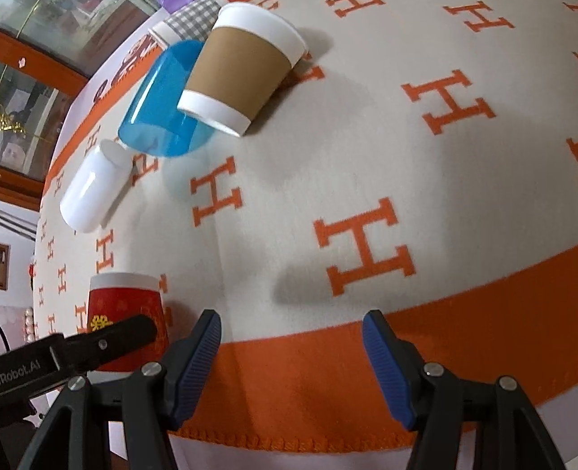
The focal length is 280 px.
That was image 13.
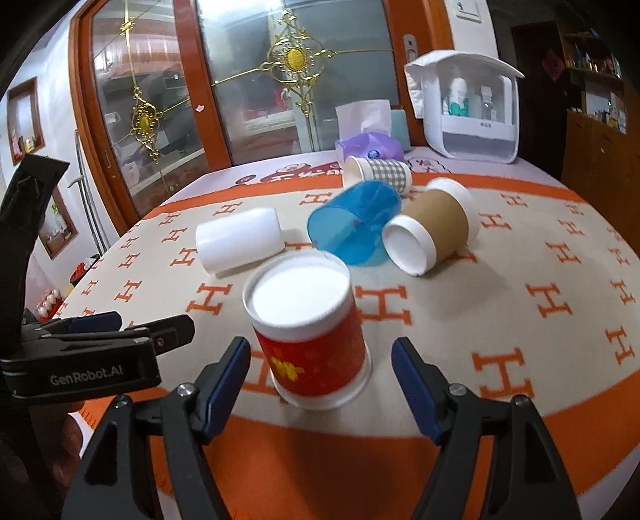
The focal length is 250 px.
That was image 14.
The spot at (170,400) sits seven centimetres from the camera.
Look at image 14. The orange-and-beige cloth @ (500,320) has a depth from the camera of sixteen centimetres.
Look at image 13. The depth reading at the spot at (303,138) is seventeen centimetres.
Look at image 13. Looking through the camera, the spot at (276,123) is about nineteen centimetres away.
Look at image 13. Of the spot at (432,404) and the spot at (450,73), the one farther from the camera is the spot at (450,73).
